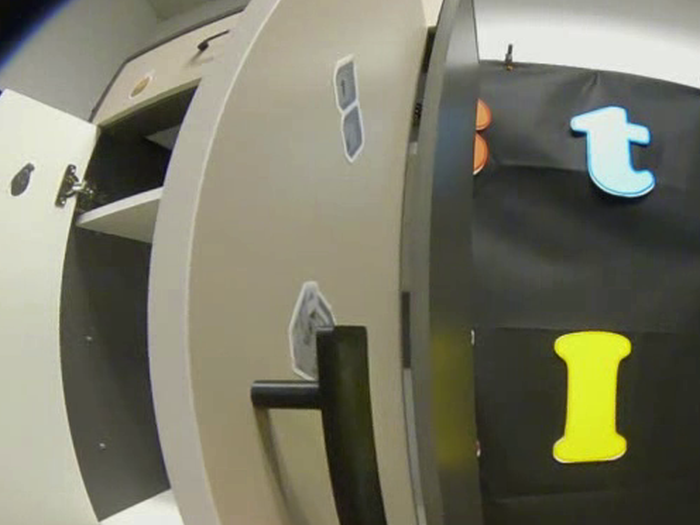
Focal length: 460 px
pixel (496,282) z distance from camera: 87.7 centimetres
pixel (219,306) camera range: 13.2 centimetres
measured depth of pixel (436,168): 36.4 centimetres
pixel (205,314) distance from lens: 12.5 centimetres
